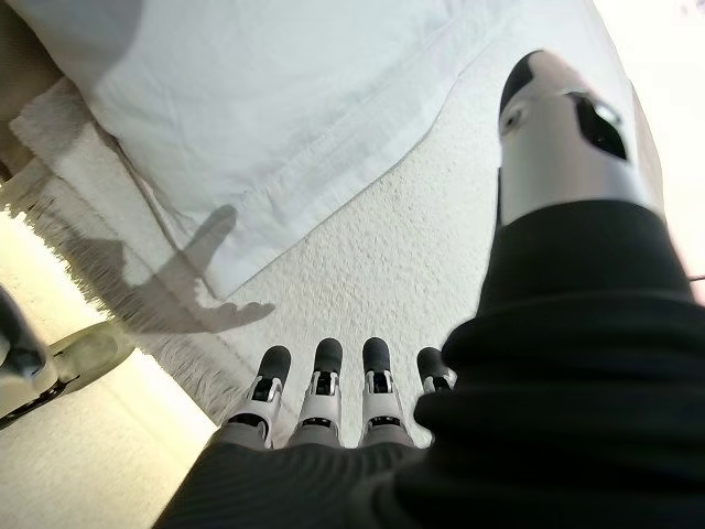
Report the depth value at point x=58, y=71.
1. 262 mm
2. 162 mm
1.
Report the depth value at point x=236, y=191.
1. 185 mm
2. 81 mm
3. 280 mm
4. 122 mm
3.
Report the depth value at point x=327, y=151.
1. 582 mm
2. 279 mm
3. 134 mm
2.
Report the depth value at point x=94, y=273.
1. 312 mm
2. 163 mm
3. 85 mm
1.
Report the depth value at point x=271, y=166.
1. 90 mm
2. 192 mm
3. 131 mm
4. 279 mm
4.
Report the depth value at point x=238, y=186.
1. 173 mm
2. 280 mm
2.
